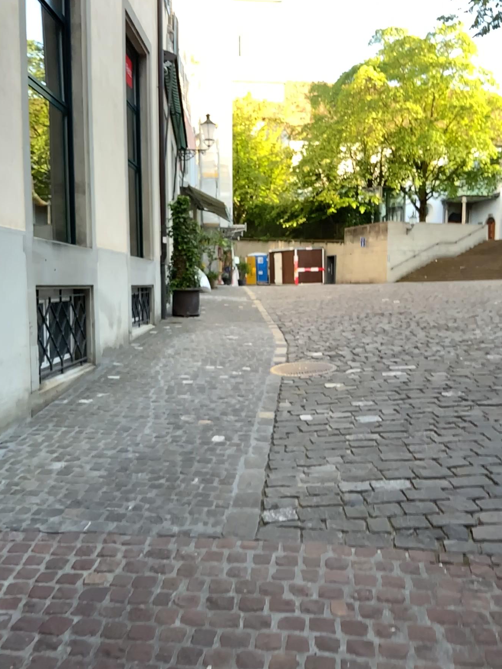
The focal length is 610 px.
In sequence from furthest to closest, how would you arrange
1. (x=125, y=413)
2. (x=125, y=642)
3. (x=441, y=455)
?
(x=125, y=413) → (x=441, y=455) → (x=125, y=642)

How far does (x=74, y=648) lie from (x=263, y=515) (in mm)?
1193

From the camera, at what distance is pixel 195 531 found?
2.86 m

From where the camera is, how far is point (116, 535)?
111 inches

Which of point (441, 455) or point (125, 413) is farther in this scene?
point (125, 413)

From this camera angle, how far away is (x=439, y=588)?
2.37 metres

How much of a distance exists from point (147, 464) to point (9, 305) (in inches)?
61.7

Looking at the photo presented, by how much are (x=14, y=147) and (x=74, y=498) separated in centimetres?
243

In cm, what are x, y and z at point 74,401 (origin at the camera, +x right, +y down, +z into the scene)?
(-145, 55, 496)

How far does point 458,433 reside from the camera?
413cm

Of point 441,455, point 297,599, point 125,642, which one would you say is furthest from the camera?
point 441,455

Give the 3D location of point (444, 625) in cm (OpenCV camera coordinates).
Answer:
(68, 103, 214)

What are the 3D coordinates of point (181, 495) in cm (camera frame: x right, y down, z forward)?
(-37, 86, 326)

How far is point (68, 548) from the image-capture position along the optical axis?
2.70m

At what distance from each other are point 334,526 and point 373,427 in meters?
1.49

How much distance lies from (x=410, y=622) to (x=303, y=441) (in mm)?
1947

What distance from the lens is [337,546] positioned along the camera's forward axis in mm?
2717

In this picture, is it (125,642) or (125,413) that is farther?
(125,413)

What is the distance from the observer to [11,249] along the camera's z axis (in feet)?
14.0

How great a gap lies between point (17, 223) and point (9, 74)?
98 cm

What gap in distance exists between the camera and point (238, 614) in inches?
87.5

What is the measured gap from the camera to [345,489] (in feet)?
10.9
